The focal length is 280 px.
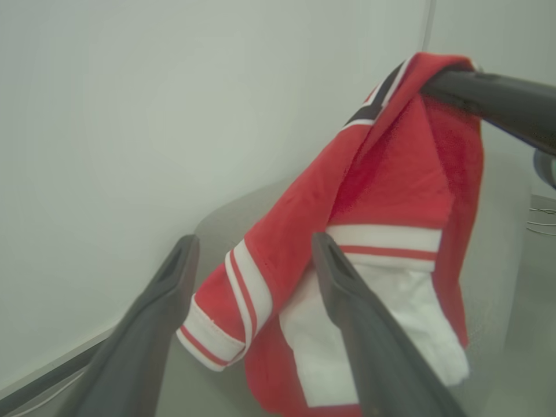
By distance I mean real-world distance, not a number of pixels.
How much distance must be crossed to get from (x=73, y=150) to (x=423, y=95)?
0.59 m

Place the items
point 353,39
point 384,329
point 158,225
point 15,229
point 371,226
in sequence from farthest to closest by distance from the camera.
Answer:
point 353,39, point 158,225, point 15,229, point 371,226, point 384,329

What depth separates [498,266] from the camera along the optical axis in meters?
0.48

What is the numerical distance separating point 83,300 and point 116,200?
9.64 inches

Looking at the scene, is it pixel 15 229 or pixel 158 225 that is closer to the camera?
pixel 15 229

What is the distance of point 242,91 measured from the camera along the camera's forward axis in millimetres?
776

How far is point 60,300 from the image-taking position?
22.24 inches

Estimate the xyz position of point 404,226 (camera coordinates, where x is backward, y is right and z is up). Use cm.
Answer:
(-13.3, 5.8, -0.8)

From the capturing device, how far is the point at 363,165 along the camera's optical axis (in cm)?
14.2

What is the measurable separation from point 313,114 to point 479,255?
0.75 metres

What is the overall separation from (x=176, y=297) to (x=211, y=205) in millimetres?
757

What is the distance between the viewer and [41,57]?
0.43 m

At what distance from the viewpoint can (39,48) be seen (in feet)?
1.40

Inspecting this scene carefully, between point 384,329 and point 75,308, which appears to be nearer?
point 384,329

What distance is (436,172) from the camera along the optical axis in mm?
130

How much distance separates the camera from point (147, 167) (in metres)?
0.63

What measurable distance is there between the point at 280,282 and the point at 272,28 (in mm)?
821

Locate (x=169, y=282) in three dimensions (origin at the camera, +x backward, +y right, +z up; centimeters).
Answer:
(-8.2, -3.2, -2.2)

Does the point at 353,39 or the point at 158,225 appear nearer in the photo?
the point at 158,225

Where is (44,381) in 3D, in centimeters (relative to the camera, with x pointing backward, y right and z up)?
(-57.0, -52.4, -39.0)

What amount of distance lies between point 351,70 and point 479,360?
1110mm

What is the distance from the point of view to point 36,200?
484 millimetres

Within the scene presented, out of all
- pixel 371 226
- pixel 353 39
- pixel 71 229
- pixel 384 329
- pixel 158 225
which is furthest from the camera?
pixel 353 39
